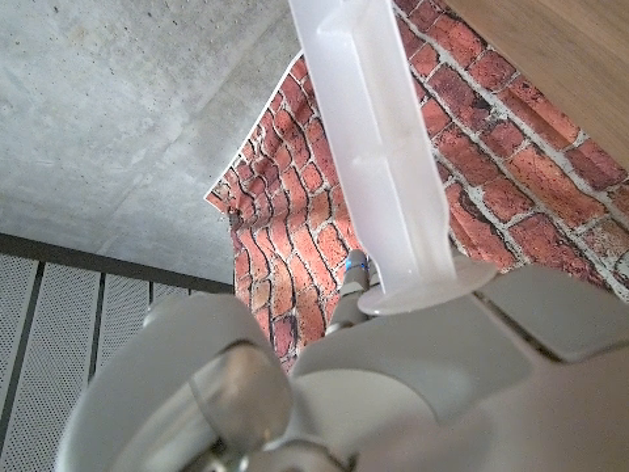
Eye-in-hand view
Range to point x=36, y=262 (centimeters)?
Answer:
120.4 centimeters
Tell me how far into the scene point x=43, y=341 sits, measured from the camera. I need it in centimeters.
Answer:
109.9 centimeters
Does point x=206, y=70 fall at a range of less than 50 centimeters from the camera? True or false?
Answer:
false
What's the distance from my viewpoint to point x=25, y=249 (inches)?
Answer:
47.1 inches
